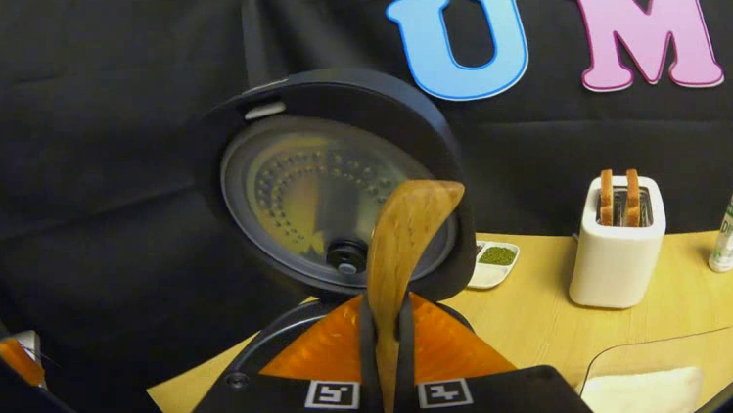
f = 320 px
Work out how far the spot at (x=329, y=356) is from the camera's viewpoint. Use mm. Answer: about 95 mm
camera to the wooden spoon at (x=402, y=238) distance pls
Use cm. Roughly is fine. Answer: about 12 cm
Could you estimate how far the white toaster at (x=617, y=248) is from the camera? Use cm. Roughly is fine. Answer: about 32 cm
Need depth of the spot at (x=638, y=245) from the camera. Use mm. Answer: about 293 mm
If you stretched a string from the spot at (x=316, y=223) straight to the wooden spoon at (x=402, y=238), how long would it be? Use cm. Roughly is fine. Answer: about 15 cm
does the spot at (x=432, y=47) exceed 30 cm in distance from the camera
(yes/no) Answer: yes
